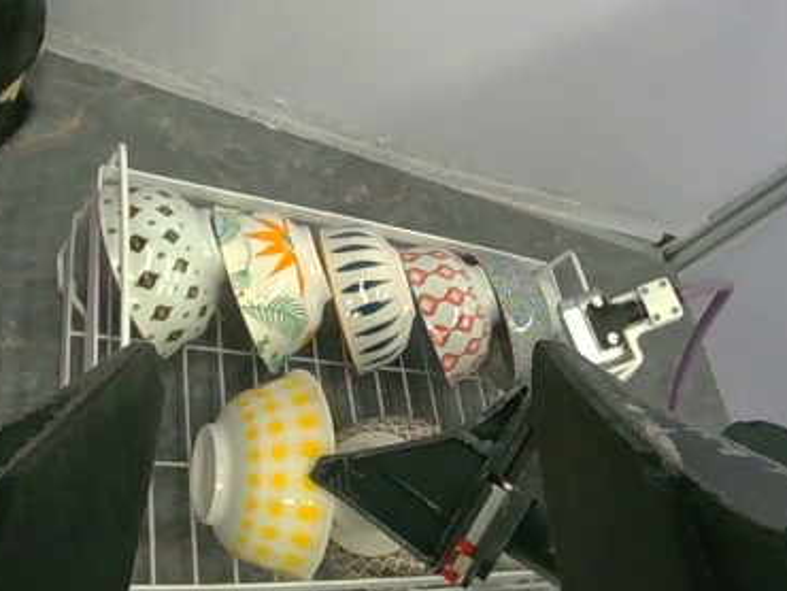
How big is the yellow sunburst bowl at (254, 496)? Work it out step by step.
True size ~ 9.5 cm
Edges: (262, 387), (262, 566)
Size in the image = 566 - 387 = 179 px
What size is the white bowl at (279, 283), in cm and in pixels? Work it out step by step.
True size ~ 9.5 cm
Edges: (253, 211), (301, 347)
Size in the image = sqrt((301 - 253)**2 + (347 - 211)**2) = 144 px
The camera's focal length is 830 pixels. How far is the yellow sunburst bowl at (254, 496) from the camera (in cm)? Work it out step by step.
Distance from the camera = focal length * true size / size in the image = 830 * 9.5 / 179 = 44.1 cm
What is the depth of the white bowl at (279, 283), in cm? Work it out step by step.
Distance from the camera = focal length * true size / size in the image = 830 * 9.5 / 144 = 54.8 cm
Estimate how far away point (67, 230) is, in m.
0.616
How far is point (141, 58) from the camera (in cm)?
72.7
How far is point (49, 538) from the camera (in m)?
0.093
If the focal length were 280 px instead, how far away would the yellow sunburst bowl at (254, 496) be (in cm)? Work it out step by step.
Distance from the camera = focal length * true size / size in the image = 280 * 9.5 / 179 = 14.9 cm
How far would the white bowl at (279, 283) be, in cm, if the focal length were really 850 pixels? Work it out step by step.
Distance from the camera = focal length * true size / size in the image = 850 * 9.5 / 144 = 56.1 cm
